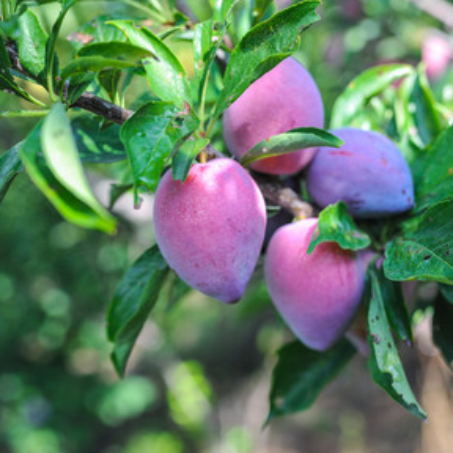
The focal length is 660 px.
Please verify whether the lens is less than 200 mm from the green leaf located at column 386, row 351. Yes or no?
no
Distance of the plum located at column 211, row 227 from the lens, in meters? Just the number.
0.253
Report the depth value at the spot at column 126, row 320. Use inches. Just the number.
11.8
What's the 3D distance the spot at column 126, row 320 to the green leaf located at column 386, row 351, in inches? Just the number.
4.6
